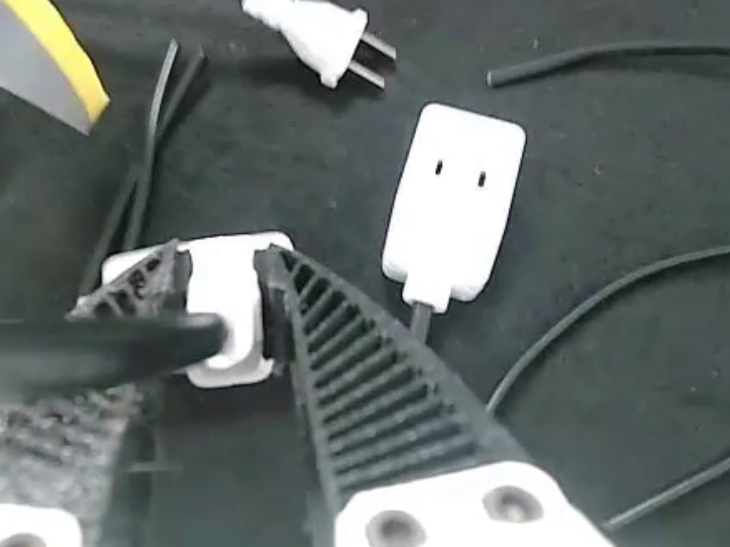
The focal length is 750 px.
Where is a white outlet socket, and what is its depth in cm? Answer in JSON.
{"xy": [456, 197], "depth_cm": 20.1}
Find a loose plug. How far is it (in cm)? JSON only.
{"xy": [315, 32], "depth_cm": 23.5}
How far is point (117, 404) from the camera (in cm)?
9.4
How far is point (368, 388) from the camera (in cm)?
9.6
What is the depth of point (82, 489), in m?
0.080
